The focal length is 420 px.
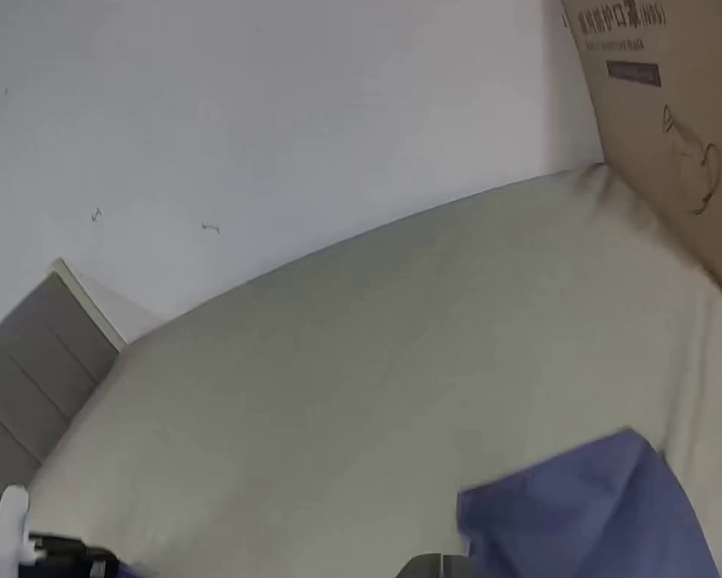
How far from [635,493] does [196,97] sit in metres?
1.049

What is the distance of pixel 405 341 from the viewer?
1.615ft

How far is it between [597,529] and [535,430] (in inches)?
4.02

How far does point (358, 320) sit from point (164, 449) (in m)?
0.351

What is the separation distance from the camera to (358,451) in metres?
0.372

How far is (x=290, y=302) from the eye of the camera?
792mm

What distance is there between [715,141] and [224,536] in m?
0.598

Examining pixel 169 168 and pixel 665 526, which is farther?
pixel 169 168

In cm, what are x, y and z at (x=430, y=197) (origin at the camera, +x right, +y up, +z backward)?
(14.6, 20.3, -90.8)

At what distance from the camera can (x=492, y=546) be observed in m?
0.229

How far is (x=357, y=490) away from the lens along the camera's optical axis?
0.331 m

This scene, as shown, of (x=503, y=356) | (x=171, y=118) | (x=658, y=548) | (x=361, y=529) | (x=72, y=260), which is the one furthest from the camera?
(x=72, y=260)

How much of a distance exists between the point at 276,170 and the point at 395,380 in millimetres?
668

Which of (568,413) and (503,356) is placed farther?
(503,356)

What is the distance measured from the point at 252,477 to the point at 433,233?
520 millimetres

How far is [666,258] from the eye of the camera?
40.4cm

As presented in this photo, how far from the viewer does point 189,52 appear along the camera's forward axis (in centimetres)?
83.3

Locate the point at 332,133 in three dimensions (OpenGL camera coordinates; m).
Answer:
(-0.067, 0.335, -0.880)

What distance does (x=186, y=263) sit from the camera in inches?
43.94

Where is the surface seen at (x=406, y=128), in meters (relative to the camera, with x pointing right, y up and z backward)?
(0.083, 0.336, -0.847)

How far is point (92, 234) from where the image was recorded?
3.677 ft

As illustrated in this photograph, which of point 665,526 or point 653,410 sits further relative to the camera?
point 653,410

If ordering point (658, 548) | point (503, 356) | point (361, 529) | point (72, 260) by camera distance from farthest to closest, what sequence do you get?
point (72, 260)
point (503, 356)
point (361, 529)
point (658, 548)
